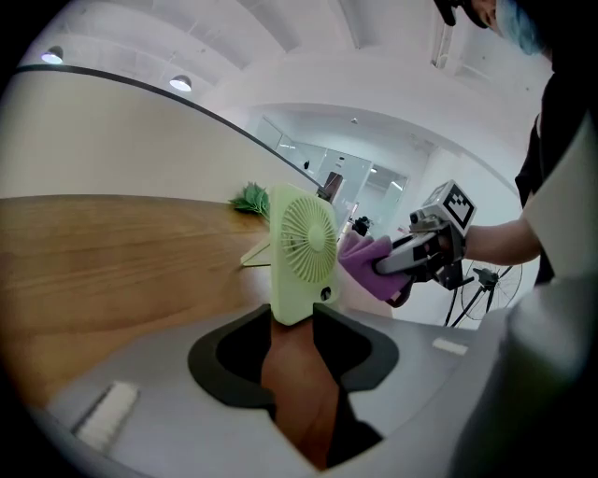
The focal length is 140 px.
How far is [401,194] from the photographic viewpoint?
267.1 cm

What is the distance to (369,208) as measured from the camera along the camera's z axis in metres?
3.506

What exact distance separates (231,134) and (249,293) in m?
0.473

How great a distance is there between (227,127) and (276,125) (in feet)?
12.496

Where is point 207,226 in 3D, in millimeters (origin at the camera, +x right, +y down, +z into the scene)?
(-190, -21, 283)

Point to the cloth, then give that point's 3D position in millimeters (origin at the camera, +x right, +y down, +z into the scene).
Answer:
[364,266], at (100, 43, 184)

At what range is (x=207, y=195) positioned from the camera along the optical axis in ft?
1.376

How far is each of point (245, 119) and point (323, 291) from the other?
377.5 cm

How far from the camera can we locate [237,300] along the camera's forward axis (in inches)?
6.00

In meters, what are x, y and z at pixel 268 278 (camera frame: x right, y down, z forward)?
(-0.040, 0.067, 0.215)

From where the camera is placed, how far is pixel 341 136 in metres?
2.985

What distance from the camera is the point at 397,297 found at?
0.178 m

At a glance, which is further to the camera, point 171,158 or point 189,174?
point 189,174

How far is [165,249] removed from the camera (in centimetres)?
16.4

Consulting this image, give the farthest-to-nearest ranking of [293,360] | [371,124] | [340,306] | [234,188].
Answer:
1. [371,124]
2. [234,188]
3. [340,306]
4. [293,360]

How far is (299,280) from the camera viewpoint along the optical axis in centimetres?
15.5

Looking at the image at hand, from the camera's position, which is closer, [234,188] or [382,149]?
[234,188]

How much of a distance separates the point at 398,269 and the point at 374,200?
393.8cm
